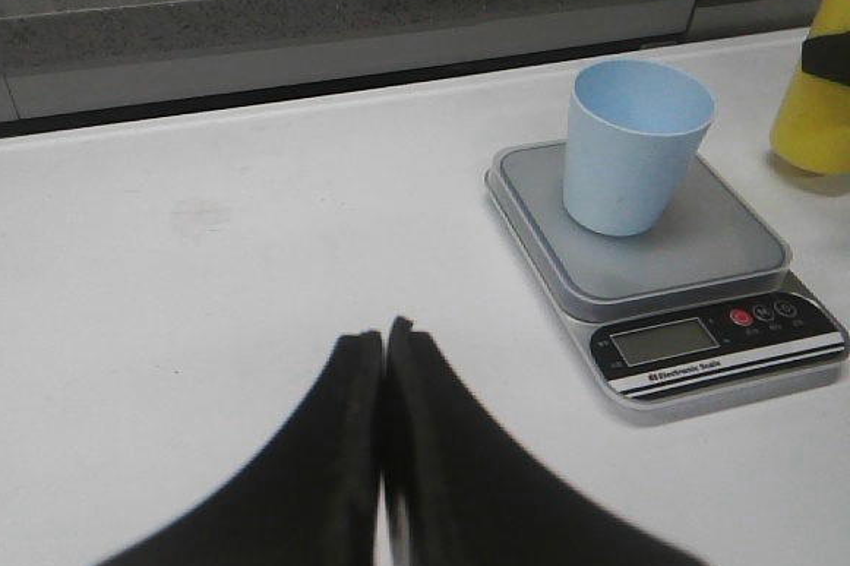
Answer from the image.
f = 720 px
From the viewpoint of this photo, the scale is 40.6 cm away.
Lengthwise, the cup at column 640, row 119 comes in at around 10.2 cm.
The true width of the cup at column 640, row 119 is 6.8 cm.
Seen from the camera, the cup at column 640, row 119 lies at a depth of 42.7 cm.
